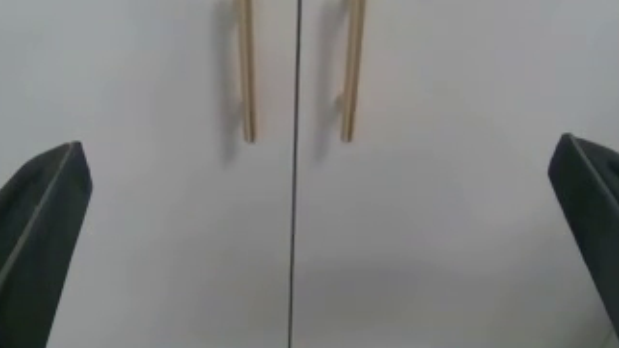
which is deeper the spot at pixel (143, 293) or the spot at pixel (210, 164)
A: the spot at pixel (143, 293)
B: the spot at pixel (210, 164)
A
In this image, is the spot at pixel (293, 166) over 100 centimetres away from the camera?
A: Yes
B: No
B
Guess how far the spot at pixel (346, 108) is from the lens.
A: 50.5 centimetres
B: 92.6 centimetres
A
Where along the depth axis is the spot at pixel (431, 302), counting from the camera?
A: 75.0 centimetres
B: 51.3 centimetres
A
